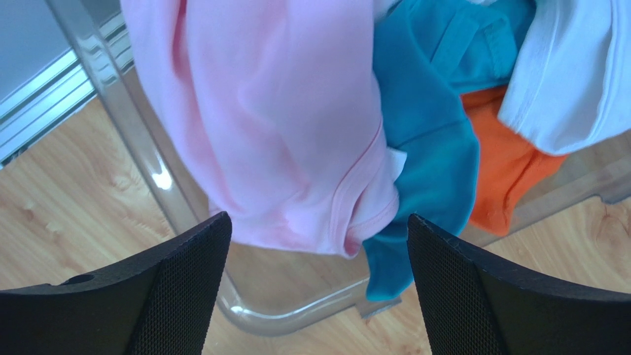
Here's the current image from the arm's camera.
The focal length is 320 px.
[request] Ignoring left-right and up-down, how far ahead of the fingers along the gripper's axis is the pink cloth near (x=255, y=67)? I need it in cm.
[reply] 6.0
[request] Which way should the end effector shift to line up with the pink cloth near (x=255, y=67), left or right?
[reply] left
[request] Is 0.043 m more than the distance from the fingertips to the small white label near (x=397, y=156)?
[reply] no
